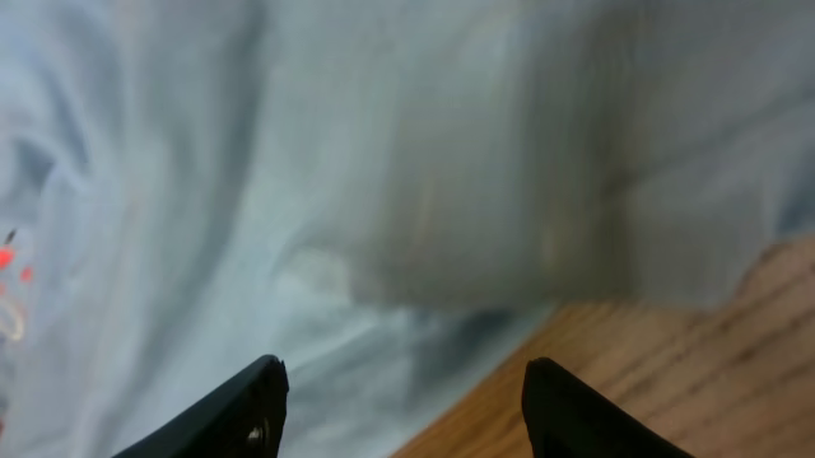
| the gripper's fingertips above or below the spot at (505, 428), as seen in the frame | Above. |
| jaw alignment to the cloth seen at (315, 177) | Left 3.2 centimetres / up 2.6 centimetres. |
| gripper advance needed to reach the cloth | 7.0 centimetres. |
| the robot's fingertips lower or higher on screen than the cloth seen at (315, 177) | Lower. |
